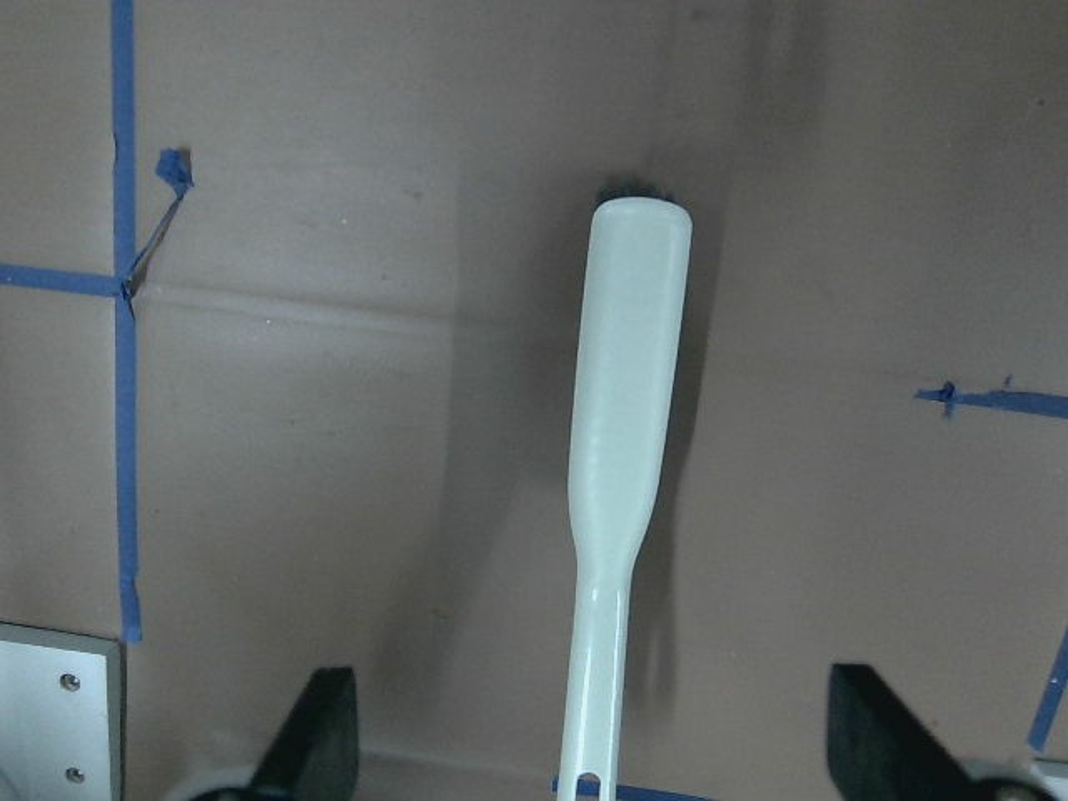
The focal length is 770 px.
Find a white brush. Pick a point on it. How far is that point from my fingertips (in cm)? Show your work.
Where the fingertips would meet: at (598, 681), depth ~ 16.0 cm
White brush: at (639, 234), depth ~ 28.8 cm
Ahead = object depth - fingertip depth = 28.8 - 16.0 = 12.8 cm
Right of the fingertips ~ 2.5 cm
Down from the fingertips ~ -12.1 cm
Distance = sqrt(ahead**2 + right**2 + down**2) = sqrt(12.8**2 + 2.5**2 + (-12.1)**2) = 17.8 cm
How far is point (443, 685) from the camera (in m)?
0.410
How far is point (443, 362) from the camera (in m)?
0.364
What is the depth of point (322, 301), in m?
0.359
